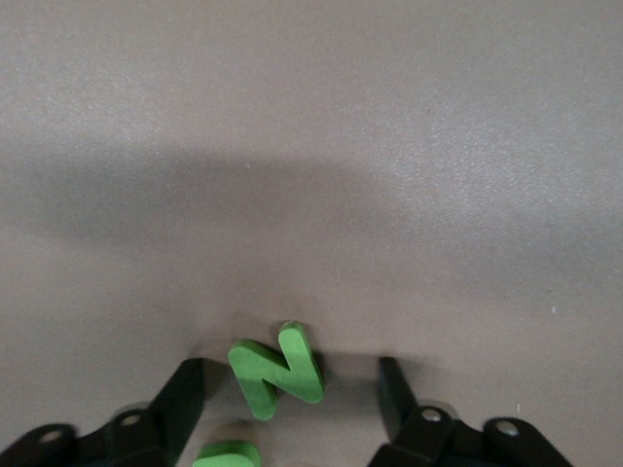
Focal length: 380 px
> Length of the straight line joining the surface at (548, 291) and the surface at (593, 61), in cm? Roughly is fine.
roughly 8 centimetres
> how far the surface at (475, 245) from the surface at (539, 42)
Give it in cm. Roughly is fine.
roughly 8 centimetres
> Where along the depth axis is the surface at (548, 291), counting from the camera, in cm? Roughly is fine.
roughly 14 centimetres
> Judge whether the surface at (326, 145) lies more than 30 centimetres away from the camera.
no
> What depth does the camera see the surface at (539, 42) at, in cm? Roughly is fine.
roughly 13 centimetres
> What's the camera depth reading for the surface at (593, 61), in cm? Roughly is fine.
roughly 13 centimetres
